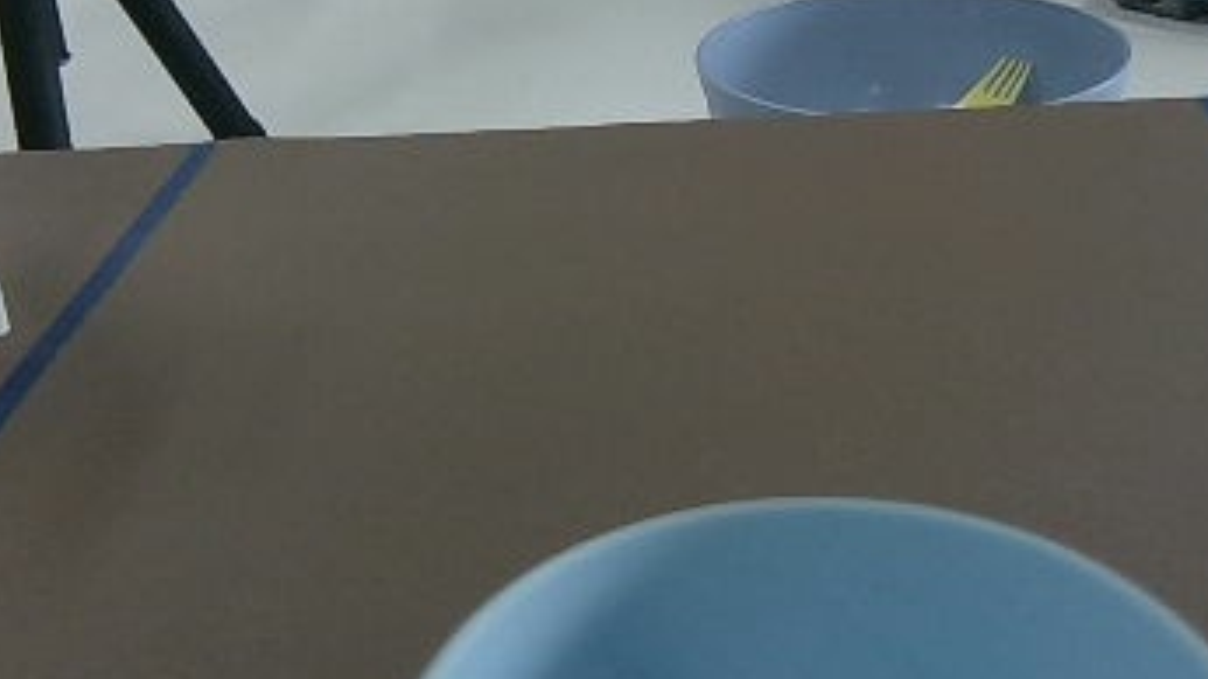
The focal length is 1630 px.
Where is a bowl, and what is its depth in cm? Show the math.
Pixel: (866, 50)
Opposite edges: (697, 60), (1124, 38)
Apparent size = √((1124 − 697)² + (60 − 38)²) = 428 px
Actual size ≈ 19.6 cm
Distance from the camera = focal length × actual size ÷ apparent size = 1630 × 19.6 ÷ 428 = 74.6 cm
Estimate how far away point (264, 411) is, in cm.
45.2
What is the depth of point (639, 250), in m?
0.538
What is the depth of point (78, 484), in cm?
42.0
